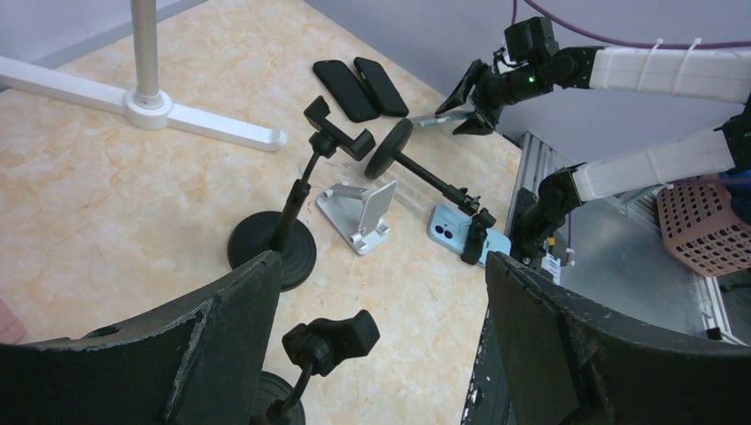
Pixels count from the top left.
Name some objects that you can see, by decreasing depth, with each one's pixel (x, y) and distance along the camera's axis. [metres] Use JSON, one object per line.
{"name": "pink plastic basket", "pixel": [700, 227], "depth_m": 0.839}
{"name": "black smartphone", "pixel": [386, 97], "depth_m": 0.751}
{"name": "black smartphone", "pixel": [345, 88], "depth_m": 0.722}
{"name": "light blue smartphone", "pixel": [448, 226], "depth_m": 0.647}
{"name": "white phone stand", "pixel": [356, 212], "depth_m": 0.581}
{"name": "black phone stand", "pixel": [390, 150], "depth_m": 0.566}
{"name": "white metal stand", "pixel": [145, 106], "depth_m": 0.500}
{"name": "black phone stand", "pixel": [282, 232], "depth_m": 0.450}
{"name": "black phone stand", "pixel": [317, 347], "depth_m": 0.261}

